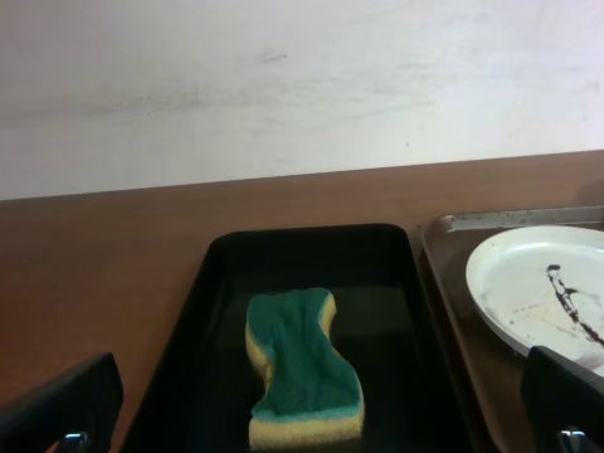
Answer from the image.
the point at (x=256, y=376) depth value: 30.5 cm.
the point at (x=15, y=375) depth value: 33.7 cm.
the point at (x=71, y=150) depth value: 61.7 cm.
the point at (x=239, y=165) depth value: 62.5 cm.
the point at (x=439, y=122) depth value: 58.6 cm.
